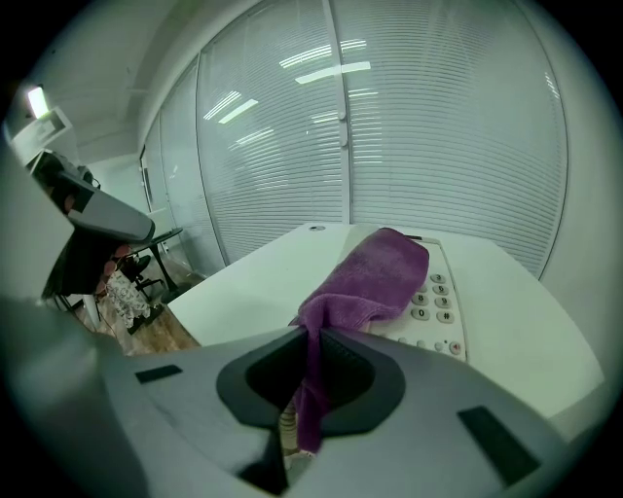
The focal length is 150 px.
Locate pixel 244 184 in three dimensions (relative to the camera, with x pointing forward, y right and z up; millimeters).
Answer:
(793, -403, 398)

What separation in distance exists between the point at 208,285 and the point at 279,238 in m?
0.286

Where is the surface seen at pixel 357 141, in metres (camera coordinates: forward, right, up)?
(0.484, 0.179, 0.427)

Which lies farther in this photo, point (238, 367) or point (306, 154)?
point (306, 154)

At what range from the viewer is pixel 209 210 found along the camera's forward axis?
104.9 cm

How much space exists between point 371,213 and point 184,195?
5.572ft

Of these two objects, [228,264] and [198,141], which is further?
[228,264]

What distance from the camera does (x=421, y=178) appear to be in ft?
1.449

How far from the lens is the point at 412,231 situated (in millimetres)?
498

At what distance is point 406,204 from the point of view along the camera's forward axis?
0.510 meters

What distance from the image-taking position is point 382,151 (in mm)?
464

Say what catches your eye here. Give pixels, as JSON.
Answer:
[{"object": "cloth", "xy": [374, 276]}, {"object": "keypad", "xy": [434, 307]}]

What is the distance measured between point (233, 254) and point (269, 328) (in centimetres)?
114.9

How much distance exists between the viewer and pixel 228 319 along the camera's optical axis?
20.1 cm

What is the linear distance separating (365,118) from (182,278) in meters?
2.725

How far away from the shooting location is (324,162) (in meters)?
0.569

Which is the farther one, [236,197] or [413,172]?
[236,197]

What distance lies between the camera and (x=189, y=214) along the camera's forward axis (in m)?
1.253
